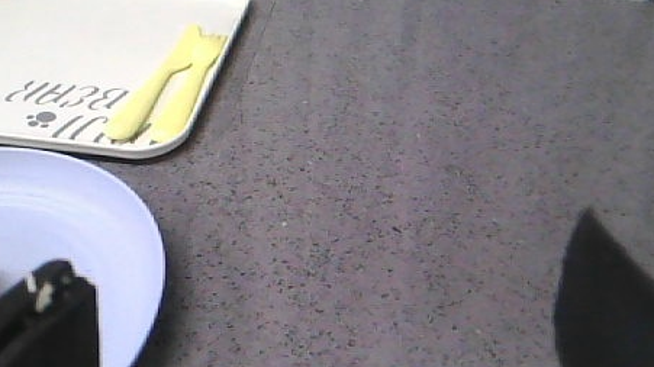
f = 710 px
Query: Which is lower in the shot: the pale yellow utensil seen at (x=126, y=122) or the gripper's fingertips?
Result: the gripper's fingertips
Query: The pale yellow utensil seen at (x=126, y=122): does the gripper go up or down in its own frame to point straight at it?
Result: down
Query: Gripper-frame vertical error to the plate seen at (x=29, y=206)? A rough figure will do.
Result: 13 cm down
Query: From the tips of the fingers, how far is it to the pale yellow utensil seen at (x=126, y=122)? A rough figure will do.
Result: 40 cm
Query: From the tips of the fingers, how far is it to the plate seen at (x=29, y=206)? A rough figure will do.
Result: 35 cm
